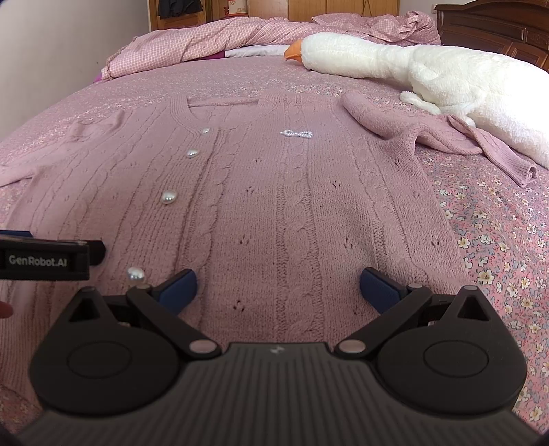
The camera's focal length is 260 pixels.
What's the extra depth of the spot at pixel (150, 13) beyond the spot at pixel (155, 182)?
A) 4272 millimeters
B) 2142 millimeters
B)
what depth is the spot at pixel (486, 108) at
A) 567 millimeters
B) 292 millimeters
B)
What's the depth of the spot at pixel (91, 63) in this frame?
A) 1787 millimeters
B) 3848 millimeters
A)
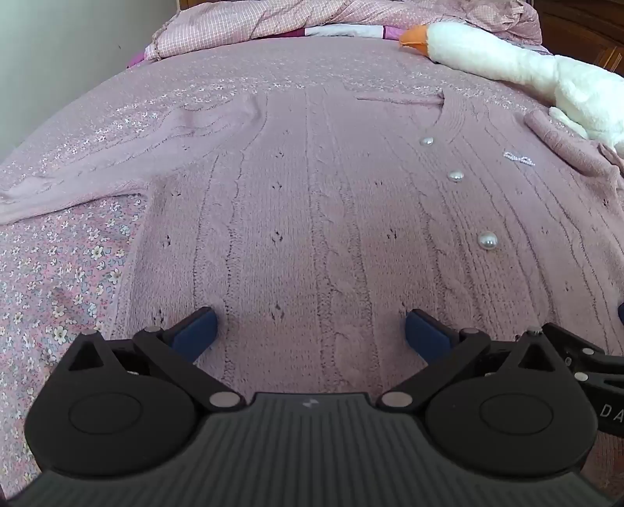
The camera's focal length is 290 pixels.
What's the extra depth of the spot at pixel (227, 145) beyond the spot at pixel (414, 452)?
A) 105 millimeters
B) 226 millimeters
B)
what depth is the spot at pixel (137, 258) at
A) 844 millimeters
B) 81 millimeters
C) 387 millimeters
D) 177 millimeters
D)
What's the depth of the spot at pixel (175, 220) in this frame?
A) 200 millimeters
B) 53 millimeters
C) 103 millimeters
A)
